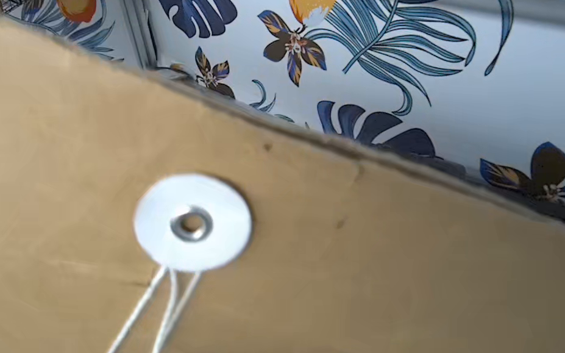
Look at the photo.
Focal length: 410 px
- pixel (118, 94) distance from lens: 67 millimeters
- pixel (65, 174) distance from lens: 72 millimeters
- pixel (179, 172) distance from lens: 78 millimeters
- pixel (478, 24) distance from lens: 512 millimeters
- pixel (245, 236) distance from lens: 87 millimeters
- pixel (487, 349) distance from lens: 115 millimeters
